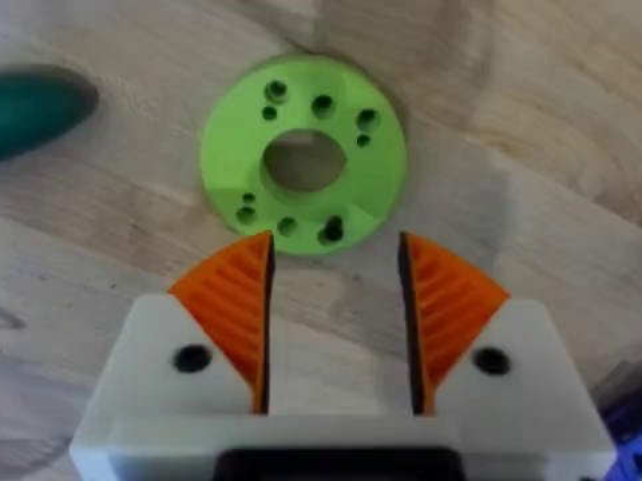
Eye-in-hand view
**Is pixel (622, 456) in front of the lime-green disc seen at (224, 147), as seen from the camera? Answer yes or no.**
no

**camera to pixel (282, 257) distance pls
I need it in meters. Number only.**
0.257

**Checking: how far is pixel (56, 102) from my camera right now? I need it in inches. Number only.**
7.6

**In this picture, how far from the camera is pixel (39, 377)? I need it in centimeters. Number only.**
30.0

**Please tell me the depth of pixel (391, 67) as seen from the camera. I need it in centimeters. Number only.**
20.7

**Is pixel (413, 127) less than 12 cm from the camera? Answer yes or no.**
no

